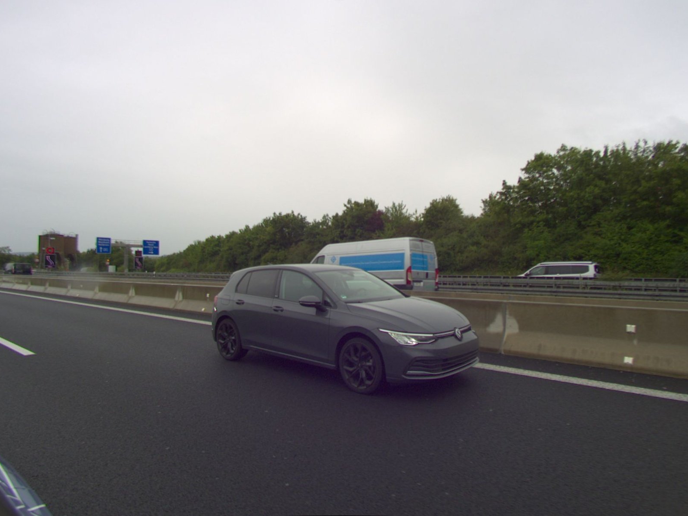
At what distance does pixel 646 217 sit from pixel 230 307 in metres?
44.4

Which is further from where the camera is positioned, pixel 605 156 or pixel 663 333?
pixel 605 156

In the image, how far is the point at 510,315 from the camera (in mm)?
6856

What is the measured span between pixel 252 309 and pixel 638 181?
44.3 m

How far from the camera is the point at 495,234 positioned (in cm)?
4958

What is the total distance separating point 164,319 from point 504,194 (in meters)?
46.4

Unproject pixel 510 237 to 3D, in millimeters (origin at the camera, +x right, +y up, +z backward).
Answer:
(18458, 2231, -47601)

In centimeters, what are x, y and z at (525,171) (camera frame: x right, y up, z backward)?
(1995, 924, -4721)

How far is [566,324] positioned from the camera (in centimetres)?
635

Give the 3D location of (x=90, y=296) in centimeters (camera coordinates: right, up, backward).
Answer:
(-1090, -162, -1844)

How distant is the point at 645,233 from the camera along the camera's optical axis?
36.9 metres

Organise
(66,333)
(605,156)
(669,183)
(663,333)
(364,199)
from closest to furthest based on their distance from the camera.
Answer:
(663,333) < (66,333) < (669,183) < (605,156) < (364,199)

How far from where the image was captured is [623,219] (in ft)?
131

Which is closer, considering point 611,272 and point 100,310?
point 100,310

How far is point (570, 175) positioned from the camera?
43.9 m

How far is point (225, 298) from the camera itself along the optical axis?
664 cm

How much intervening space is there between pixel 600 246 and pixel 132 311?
129ft

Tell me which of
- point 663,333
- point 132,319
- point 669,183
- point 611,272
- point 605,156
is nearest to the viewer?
point 663,333

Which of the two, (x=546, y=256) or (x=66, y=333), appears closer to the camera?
(x=66, y=333)

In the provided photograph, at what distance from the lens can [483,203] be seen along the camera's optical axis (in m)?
58.9

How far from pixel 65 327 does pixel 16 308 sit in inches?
297

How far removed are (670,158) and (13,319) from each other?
4570cm

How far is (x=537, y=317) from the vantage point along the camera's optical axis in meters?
6.60
